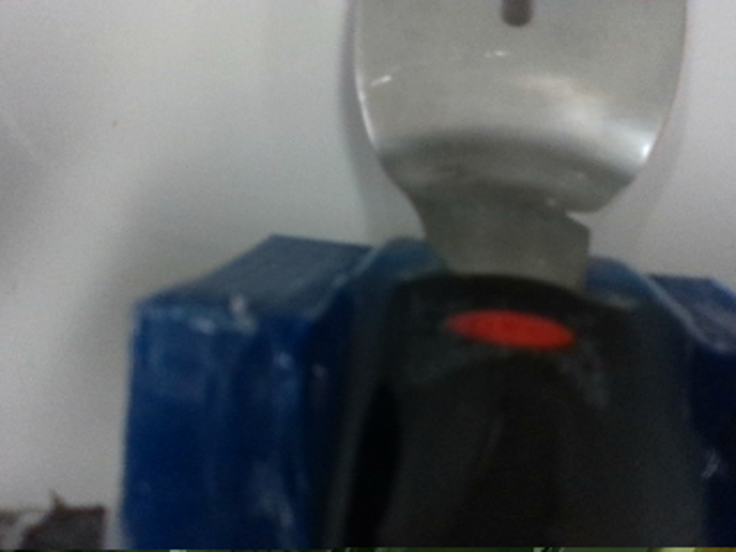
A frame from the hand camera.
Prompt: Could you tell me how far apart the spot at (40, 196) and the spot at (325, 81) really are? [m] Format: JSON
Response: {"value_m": 0.048}

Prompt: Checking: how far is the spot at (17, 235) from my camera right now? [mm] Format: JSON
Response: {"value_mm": 109}

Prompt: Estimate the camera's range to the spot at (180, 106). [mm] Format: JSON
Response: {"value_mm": 113}

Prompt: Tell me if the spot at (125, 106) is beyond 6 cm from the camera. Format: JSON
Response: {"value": true}

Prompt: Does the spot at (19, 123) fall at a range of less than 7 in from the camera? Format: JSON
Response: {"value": true}

